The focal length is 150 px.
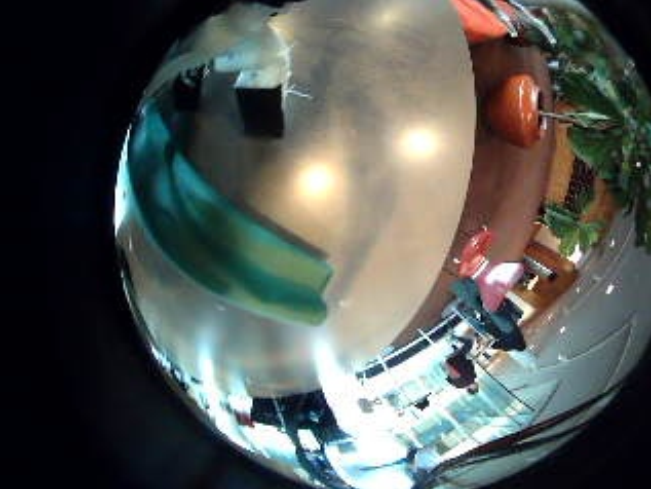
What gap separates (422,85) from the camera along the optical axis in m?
0.041

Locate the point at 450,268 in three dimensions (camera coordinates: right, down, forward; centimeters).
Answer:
(144.4, 36.0, 144.5)

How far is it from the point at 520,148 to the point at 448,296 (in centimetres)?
259.2

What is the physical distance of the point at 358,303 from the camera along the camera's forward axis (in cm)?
11.6

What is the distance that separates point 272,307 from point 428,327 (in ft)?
11.314

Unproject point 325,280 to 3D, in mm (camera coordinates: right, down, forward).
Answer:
(-1, 21, 94)

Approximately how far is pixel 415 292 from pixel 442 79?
0.172 metres

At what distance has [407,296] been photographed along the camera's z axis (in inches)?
5.05

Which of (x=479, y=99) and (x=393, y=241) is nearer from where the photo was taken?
(x=393, y=241)

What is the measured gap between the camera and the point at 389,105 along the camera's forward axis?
0.049m

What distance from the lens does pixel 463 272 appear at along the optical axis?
870mm

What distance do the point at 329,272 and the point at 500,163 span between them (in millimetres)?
2043

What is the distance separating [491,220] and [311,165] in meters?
2.346

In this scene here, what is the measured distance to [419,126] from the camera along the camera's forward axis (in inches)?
2.14

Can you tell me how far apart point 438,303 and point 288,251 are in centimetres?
270.1

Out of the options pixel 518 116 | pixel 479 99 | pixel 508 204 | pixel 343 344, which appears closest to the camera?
pixel 343 344

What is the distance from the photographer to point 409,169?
6.7 cm

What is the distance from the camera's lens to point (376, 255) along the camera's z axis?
3.75 inches

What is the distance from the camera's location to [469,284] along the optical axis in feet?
4.880

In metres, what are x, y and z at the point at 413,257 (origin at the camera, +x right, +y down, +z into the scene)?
(0.064, 0.012, 0.103)

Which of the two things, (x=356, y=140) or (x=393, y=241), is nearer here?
(x=356, y=140)

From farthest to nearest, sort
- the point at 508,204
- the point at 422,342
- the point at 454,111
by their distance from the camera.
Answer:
the point at 422,342 > the point at 508,204 > the point at 454,111
